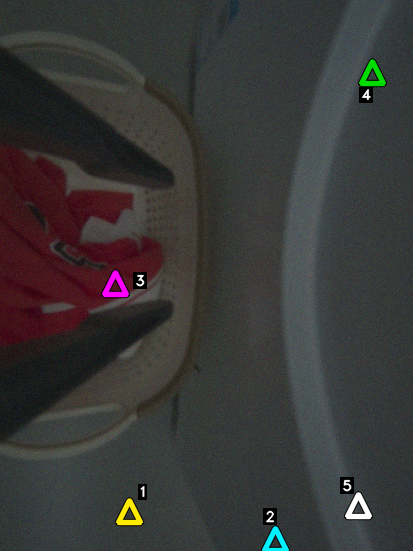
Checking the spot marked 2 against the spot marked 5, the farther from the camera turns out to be the spot marked 2.
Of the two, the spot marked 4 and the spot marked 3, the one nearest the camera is the spot marked 4.
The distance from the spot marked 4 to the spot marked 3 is 25.0 cm.
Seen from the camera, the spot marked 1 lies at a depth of 48.3 cm.
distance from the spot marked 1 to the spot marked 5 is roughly 48.0 cm
